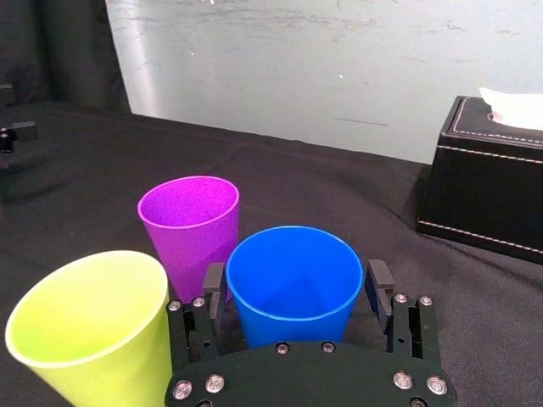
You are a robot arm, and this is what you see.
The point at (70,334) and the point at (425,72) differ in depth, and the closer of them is the point at (70,334).
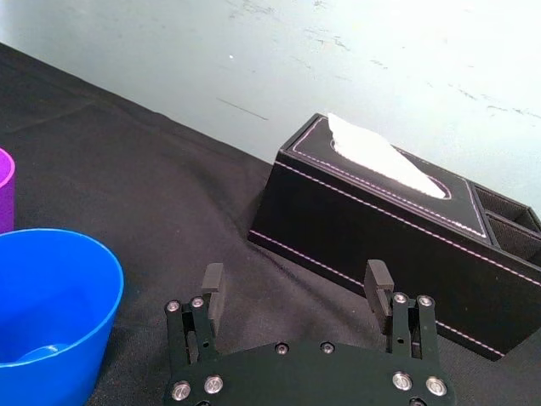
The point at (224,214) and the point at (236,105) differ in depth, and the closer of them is the point at (224,214).
